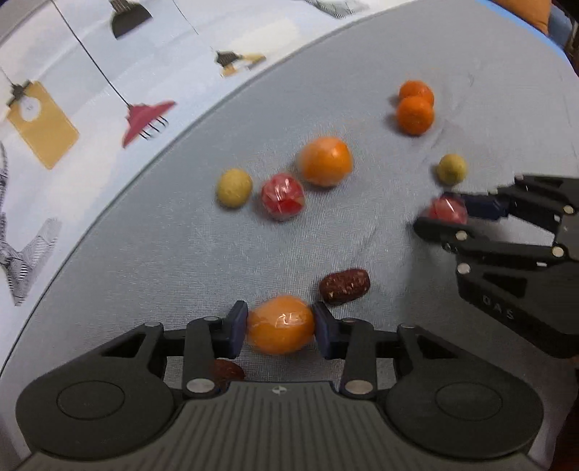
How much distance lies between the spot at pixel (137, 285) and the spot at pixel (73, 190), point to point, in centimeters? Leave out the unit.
16.1
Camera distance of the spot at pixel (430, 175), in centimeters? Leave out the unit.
18.9
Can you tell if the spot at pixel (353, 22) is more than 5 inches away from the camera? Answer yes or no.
yes
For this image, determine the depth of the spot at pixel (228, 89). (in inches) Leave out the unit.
10.3
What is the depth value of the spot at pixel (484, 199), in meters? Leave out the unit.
0.145
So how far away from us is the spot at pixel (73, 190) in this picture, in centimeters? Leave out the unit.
23.1
